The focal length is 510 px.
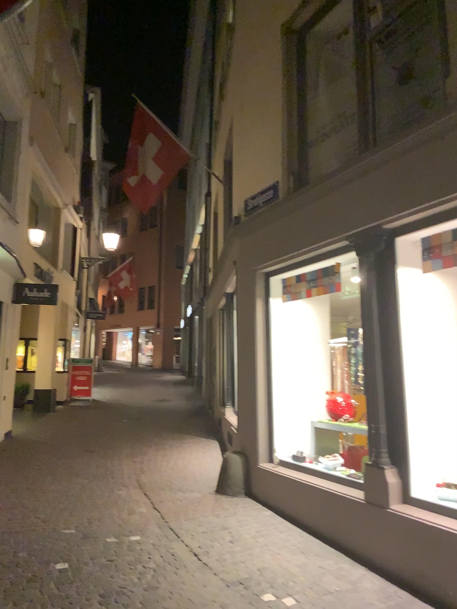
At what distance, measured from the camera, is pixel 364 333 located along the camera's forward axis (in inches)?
174

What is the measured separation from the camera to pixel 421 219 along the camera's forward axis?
12.8ft

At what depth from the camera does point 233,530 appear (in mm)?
4637

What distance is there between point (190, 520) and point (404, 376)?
2428mm

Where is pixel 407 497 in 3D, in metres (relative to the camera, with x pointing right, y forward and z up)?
(1.43, 4.02, -1.58)

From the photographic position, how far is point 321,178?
16.1ft

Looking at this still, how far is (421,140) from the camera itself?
3.78 m

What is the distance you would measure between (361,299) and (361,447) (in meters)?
1.50

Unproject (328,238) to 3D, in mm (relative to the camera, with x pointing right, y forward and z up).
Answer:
(969, 4859, 576)

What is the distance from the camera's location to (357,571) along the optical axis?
3.95m

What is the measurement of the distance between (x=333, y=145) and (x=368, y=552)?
3628mm

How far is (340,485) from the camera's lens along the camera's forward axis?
179 inches

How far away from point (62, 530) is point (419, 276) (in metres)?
3.83

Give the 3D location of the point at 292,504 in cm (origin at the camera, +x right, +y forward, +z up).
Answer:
(63, 493, -201)

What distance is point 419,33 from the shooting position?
4.04 metres

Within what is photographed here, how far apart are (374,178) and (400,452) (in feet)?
7.49

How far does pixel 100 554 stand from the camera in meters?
4.01
